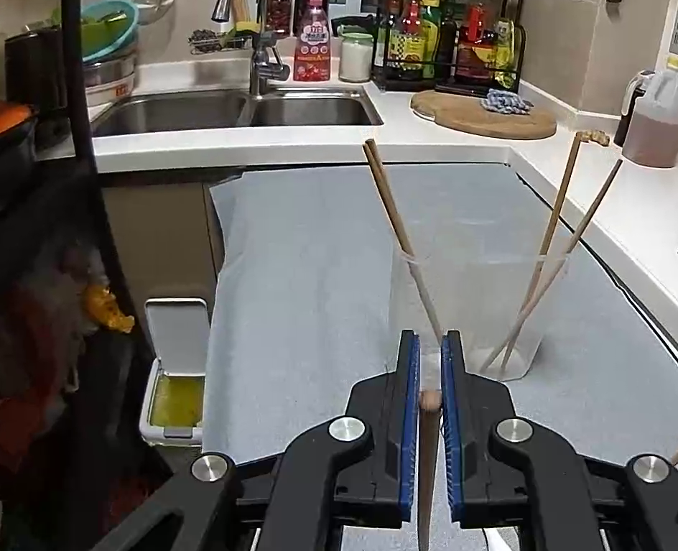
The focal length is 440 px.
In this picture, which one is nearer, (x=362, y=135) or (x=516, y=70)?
(x=362, y=135)

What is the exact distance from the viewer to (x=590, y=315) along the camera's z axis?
46.7cm

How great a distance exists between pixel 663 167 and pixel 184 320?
44.30 inches

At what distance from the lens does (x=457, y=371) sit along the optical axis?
0.101m

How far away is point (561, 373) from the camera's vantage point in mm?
403

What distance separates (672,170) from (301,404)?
908 millimetres

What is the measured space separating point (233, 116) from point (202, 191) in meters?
0.415

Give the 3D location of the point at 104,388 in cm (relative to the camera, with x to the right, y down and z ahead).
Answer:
(-47.2, 22.7, 76.8)

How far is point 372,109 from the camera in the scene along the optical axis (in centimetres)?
97.3

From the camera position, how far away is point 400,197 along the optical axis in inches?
27.35

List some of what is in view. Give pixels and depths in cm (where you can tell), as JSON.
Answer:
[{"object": "bench", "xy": [317, 269], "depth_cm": 54.8}, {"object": "light brown wooden chopstick", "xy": [426, 484]}]

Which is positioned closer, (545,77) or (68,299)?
(68,299)

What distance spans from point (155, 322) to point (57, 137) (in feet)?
1.494

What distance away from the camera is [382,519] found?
0.070 m

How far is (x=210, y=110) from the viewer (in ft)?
3.649

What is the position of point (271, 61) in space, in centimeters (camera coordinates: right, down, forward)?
(-19.5, -54.3, 104.6)

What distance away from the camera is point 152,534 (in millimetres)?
58

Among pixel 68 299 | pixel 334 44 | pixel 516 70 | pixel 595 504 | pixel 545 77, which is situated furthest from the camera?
pixel 334 44
